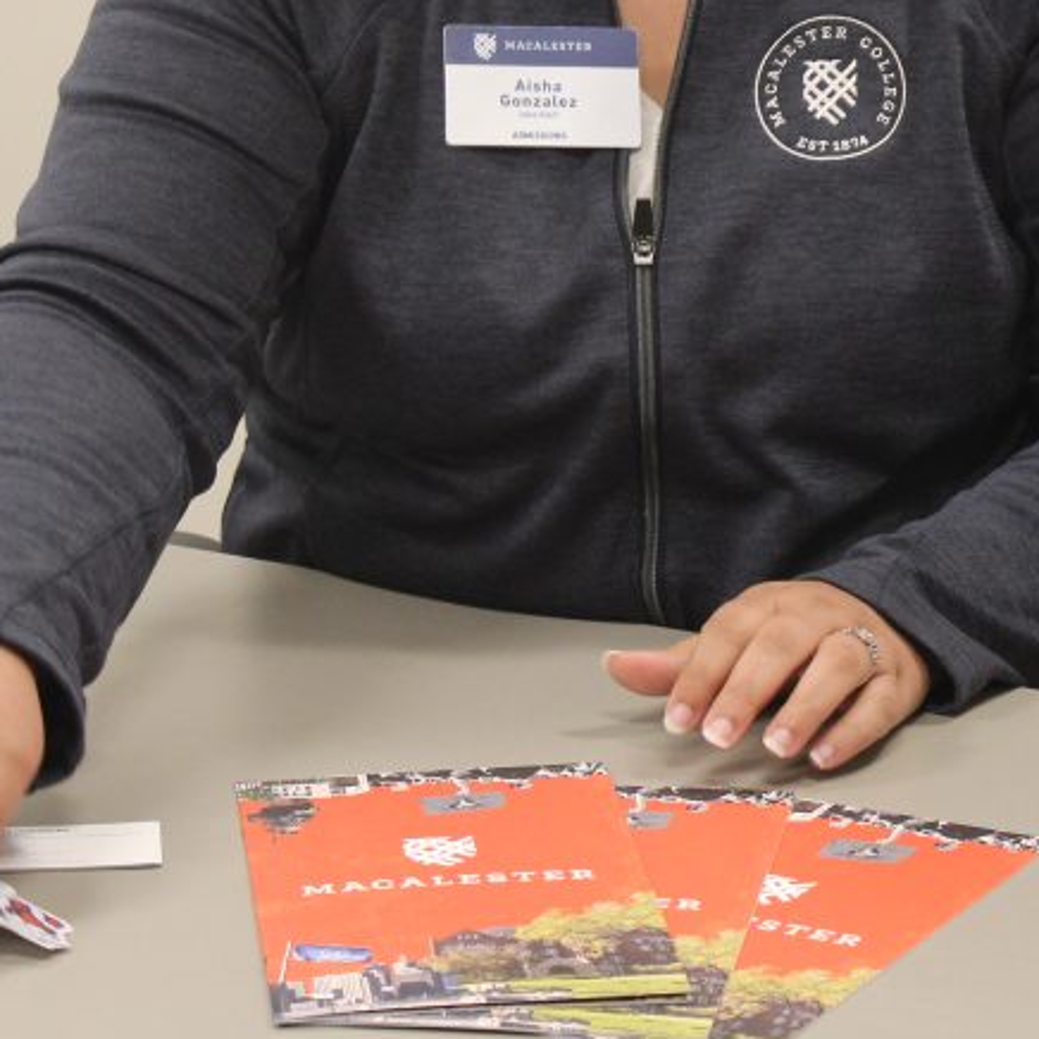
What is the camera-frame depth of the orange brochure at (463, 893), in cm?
132.2
